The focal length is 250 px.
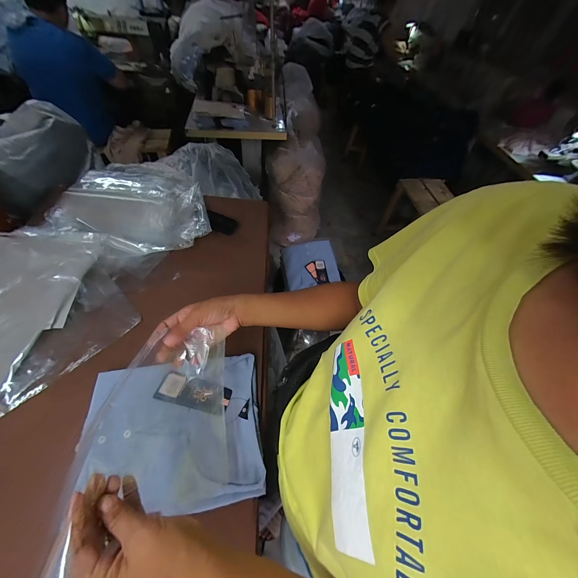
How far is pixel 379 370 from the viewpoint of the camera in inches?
8.44

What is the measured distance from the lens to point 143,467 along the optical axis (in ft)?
1.199

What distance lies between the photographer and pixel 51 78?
1.412 m

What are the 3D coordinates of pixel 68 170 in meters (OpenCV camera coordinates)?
(-0.787, -0.423, 0.889)

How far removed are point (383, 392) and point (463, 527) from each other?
84mm

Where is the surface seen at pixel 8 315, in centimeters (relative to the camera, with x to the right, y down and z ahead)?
(-53.5, 5.1, 47.6)

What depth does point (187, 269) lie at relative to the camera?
623 mm

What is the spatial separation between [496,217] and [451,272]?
52 mm

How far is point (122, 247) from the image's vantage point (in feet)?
2.023

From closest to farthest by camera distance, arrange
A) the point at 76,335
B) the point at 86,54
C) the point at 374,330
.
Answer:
the point at 374,330 → the point at 76,335 → the point at 86,54

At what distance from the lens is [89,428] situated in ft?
1.272

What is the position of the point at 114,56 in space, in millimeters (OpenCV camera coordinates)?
(-1123, -1500, 1606)

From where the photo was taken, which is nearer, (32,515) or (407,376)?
(407,376)

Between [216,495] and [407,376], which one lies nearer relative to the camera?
[407,376]

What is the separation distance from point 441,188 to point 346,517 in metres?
1.882

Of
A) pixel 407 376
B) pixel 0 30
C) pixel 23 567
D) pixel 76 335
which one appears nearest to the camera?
pixel 407 376

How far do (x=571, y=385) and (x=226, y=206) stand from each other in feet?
2.569

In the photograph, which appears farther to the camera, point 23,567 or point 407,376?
point 23,567

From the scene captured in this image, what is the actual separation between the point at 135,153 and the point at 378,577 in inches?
80.18

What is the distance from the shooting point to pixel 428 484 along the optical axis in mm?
149

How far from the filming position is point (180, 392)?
1.415ft

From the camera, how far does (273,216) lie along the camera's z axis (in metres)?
1.553

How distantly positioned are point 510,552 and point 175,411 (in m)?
0.427
